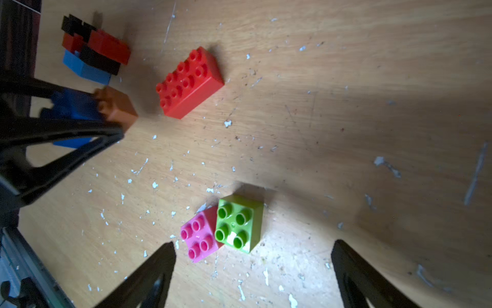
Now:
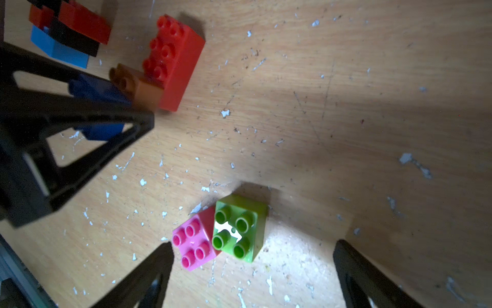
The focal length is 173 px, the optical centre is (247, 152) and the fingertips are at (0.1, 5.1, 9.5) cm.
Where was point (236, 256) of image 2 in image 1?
[235, 247]
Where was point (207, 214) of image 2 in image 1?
[211, 211]
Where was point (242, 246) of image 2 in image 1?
[241, 238]
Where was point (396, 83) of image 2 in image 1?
[368, 98]
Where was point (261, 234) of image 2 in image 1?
[258, 230]
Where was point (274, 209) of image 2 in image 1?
[269, 207]
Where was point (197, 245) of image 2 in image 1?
[202, 239]
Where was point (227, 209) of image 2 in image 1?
[228, 206]
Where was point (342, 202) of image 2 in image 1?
[327, 200]
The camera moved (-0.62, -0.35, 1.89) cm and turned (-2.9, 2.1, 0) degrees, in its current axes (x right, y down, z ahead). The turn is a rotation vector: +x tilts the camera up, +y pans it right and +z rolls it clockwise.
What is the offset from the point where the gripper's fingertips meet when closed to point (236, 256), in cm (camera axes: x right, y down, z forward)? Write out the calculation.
Same point in image 1: (235, 247)
Lens distortion: small
Without the rotation = (235, 247) rotated by (2.9, -2.1, 0) degrees = (229, 236)
Parallax in y = 236 - 256 = -20 px
Pixels from centre = 236 - 152 = 84 px
Depth = (focal length · move down - pixels from centre · move ahead) / parallax = (173 · (-0.35) - 84 · 1.89) / (-20) = (-60.55 - 158.76) / (-20) = -219.31 / (-20) = 11.0 cm
Right of the camera ≈ -0.7 cm
Down from the camera ≈ 6.1 cm
From the fingertips = (right, down, depth) - fingertips = (-0.7, 6.1, 11.0) - (0.1, 5.1, 9.5) = (-0.8, 1.0, 1.5) cm
Between the fingers? maybe
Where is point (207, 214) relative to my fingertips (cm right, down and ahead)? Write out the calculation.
Same point in image 1: (211, 211)
Lens distortion: small
Without the rotation = (211, 211) rotated by (2.9, -2.1, 0) degrees = (205, 202)
Parallax in y = 202 - 214 = -12 px
Pixels from centre = 202 - 152 = 50 px
Depth = (focal length · move down - pixels from centre · move ahead) / parallax = (173 · (-0.35) - 50 · 1.89) / (-12) = (-60.55 - 94.5) / (-12) = -155.05 / (-12) = 12.9 cm
Right of the camera ≈ -3.0 cm
Down from the camera ≈ 4.3 cm
From the fingertips = (right, down, depth) - fingertips = (-3.0, 4.3, 12.9) - (0.1, 5.1, 9.5) = (-3.1, -0.8, 3.4) cm
Between the fingers? no
